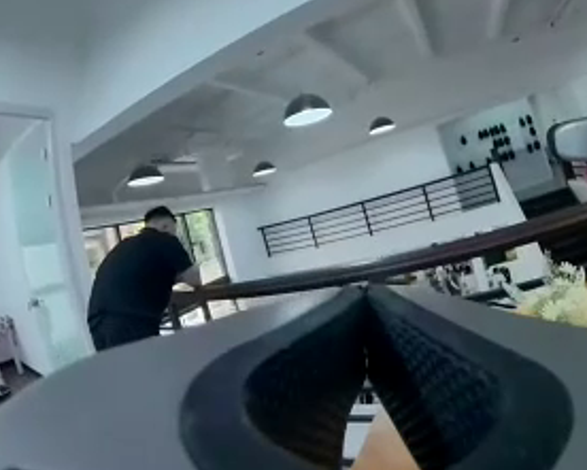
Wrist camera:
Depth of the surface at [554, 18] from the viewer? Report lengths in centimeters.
approximately 410.3cm
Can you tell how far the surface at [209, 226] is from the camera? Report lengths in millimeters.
approximately 7952mm
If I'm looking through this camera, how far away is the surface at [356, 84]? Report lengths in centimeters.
approximately 593.2cm
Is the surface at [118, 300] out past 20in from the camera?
yes
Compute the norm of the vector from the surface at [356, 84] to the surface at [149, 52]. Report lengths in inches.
approximately 203.1in
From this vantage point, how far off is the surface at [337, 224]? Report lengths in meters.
approximately 7.743m
